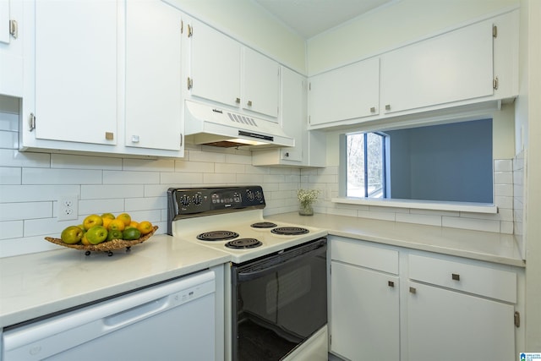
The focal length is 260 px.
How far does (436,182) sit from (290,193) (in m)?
3.61

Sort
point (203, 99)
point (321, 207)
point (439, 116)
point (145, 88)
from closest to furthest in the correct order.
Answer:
1. point (145, 88)
2. point (203, 99)
3. point (439, 116)
4. point (321, 207)

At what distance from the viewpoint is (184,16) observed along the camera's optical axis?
147 centimetres

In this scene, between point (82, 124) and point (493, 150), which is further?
point (493, 150)

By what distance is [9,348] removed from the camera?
25.9 inches

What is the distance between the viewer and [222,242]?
1.46 m

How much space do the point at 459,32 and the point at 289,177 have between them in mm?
1658

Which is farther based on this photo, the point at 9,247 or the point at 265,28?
the point at 265,28

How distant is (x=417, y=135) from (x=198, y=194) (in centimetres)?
487

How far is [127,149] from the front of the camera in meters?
1.25

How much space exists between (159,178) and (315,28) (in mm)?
1863

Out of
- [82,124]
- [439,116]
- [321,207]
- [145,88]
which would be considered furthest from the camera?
[321,207]

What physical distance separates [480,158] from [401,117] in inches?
138

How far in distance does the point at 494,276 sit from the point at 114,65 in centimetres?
205

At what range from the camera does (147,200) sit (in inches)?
61.1

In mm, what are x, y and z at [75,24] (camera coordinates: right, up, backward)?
(-818, 657, -1078)

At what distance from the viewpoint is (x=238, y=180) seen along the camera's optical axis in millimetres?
2092

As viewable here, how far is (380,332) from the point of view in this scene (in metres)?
1.57

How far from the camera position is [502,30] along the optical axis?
1.46 meters

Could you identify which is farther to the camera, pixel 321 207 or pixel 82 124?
pixel 321 207

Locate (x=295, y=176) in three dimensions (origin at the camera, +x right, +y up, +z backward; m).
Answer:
(0.26, 0.04, -2.67)

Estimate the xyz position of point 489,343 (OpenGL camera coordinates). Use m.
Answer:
(1.05, -0.78, -1.24)

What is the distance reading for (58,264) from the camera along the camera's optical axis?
1.05 m
